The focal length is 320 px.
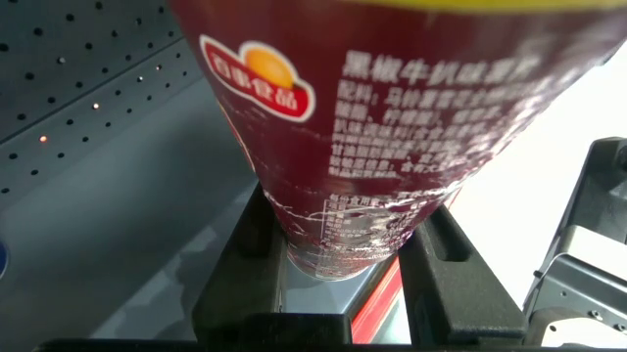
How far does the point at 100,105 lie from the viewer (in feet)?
0.99

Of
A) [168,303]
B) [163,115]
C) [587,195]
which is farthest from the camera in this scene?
[587,195]

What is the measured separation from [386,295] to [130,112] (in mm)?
306

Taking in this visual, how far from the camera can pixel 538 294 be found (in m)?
0.41

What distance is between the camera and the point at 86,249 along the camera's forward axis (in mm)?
257

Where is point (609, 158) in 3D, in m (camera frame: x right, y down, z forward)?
(0.444, -0.032, 0.475)

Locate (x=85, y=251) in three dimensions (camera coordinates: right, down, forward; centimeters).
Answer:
(-18.4, 5.8, 25.6)

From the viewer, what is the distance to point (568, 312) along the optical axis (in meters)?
0.38

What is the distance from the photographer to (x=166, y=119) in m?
0.34

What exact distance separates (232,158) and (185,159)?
0.151 feet

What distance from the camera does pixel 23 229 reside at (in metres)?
0.26

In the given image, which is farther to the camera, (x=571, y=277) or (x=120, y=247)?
(x=571, y=277)

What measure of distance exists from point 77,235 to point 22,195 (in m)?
0.07

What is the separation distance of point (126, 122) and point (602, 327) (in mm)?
575

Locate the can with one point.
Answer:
(392, 137)

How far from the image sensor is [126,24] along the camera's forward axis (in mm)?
284

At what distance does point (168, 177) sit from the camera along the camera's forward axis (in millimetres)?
302

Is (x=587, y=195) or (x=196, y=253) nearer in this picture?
(x=196, y=253)
